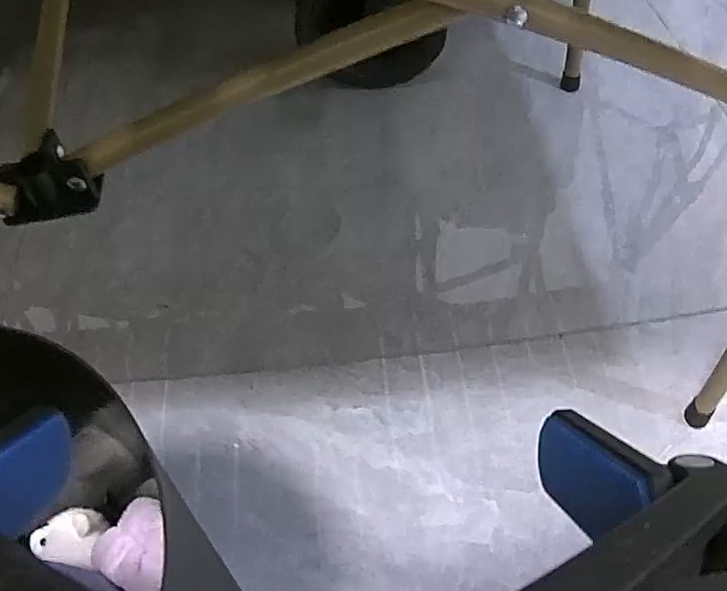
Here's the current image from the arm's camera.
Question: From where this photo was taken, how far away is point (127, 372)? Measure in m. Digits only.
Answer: 0.599

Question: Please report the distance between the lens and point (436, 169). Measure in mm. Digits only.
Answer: 726

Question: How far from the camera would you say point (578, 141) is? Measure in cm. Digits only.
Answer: 74.5

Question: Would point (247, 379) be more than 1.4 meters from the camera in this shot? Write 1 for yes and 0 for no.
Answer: 0

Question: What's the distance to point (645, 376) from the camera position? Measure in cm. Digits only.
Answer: 57.7

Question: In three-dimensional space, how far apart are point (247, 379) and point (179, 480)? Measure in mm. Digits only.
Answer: 103

